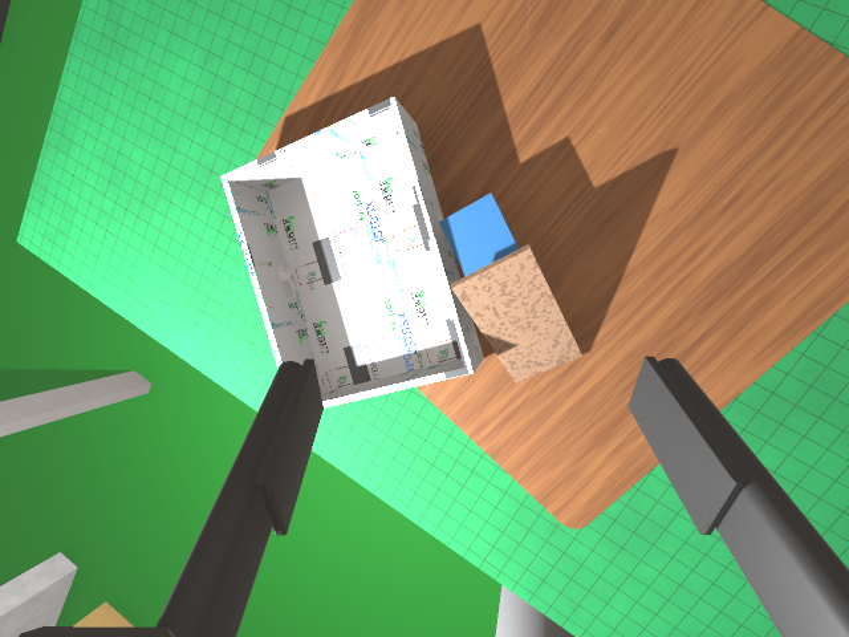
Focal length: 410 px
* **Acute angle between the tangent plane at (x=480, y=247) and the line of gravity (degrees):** 90 degrees
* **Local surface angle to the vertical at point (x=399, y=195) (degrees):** 90 degrees
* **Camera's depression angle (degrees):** 73 degrees
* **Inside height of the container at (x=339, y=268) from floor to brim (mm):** 49 millimetres
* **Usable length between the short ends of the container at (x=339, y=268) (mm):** 196 millimetres
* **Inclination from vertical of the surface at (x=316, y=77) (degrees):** 89 degrees
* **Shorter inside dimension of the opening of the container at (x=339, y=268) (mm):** 149 millimetres
